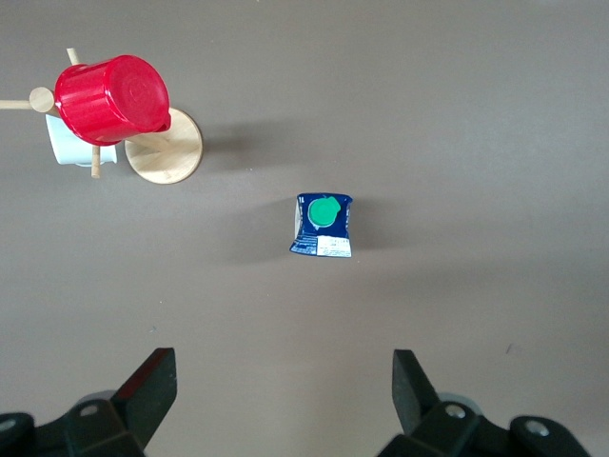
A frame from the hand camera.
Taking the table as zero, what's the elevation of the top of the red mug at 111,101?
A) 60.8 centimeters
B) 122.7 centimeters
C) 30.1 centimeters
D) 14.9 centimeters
C)

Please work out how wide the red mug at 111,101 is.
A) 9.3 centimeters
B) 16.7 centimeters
A)

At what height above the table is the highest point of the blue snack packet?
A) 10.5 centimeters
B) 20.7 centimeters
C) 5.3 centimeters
B)

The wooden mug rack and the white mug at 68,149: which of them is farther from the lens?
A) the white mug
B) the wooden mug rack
B)

